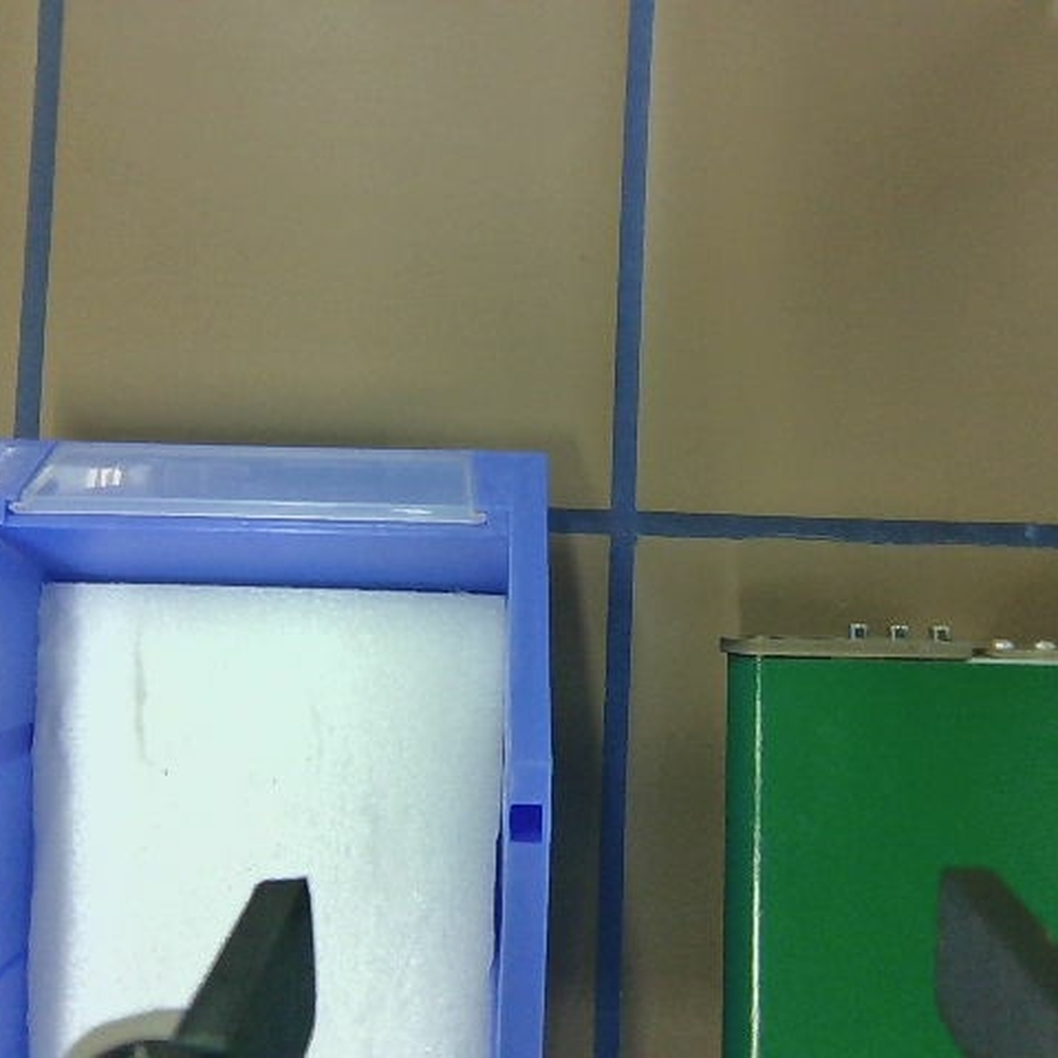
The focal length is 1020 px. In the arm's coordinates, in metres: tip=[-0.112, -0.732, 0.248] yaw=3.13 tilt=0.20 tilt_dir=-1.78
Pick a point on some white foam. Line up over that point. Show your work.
White foam: at (234, 737)
Where the gripper would land: (551, 726)
Offset right in the image ≈ -0.117 m
Offset up in the image ≈ 0.002 m
Image right, in the arm's axes = (cos(yaw), sin(yaw)) = (cos(3.13), sin(3.13)) = (-1.000, 0.012)
Image up, in the arm's axes = (-sin(yaw), cos(yaw)) = (-0.012, -1.000)
Move = offset right × image right + offset up × image up = -0.117 × (-1.000, 0.012) + 0.002 × (-0.012, -1.000) = (0.117, -0.003) m
Goal = tip + move = (-0.112, -0.732) + (0.117, -0.003) = (0.005, -0.735) m
Distance to move = √(0.117² + (-0.003)²) = 0.117 m
Lined up to begin with (within 0.02 m)? 0.117 ≥ 0.02, so no
